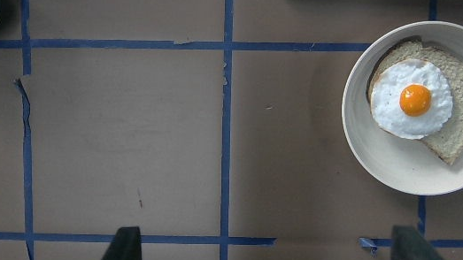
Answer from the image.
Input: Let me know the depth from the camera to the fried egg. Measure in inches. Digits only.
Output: 18
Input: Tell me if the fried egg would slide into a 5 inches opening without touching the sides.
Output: yes
